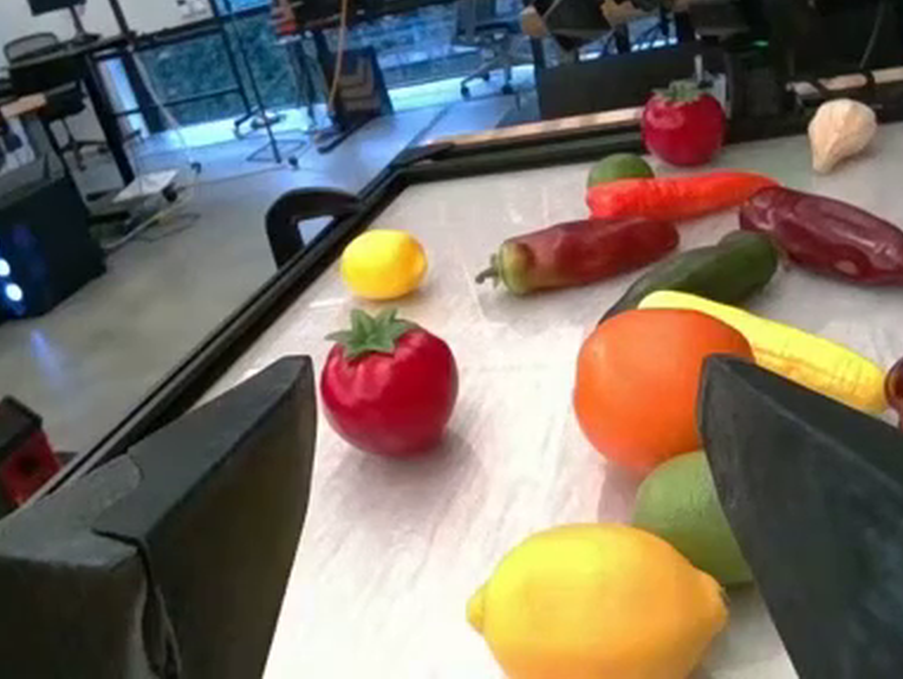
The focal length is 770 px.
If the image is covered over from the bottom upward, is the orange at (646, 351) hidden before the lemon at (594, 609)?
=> no
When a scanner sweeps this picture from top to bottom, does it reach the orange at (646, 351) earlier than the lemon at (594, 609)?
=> yes
